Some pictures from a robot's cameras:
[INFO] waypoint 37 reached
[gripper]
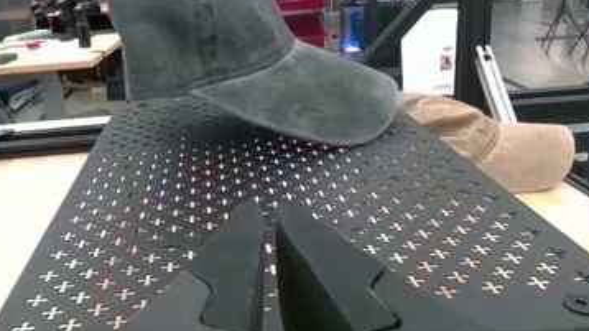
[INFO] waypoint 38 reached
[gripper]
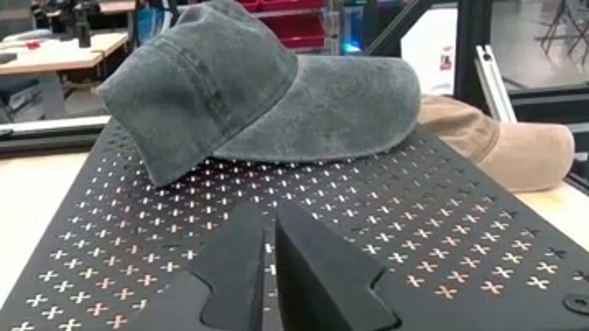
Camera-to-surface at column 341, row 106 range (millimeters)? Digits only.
326

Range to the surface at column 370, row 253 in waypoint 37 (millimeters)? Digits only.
219

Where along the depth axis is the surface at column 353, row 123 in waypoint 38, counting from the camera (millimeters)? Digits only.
324

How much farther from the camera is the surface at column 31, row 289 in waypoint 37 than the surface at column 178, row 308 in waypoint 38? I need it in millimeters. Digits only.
132

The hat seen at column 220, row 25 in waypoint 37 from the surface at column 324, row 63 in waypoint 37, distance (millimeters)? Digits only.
82

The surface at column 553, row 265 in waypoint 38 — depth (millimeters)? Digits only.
207

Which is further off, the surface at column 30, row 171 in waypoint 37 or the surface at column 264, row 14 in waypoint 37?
surface at column 30, row 171 in waypoint 37

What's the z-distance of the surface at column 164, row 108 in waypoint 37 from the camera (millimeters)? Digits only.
417

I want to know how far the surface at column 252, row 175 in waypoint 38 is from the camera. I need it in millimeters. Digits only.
294

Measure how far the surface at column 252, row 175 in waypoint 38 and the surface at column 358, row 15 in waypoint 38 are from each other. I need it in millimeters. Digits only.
3698

